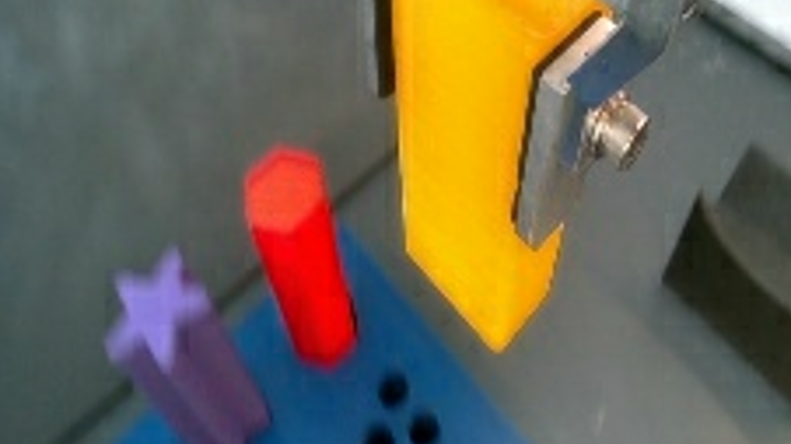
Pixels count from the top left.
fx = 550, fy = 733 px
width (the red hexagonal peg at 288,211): 3.5 centimeters
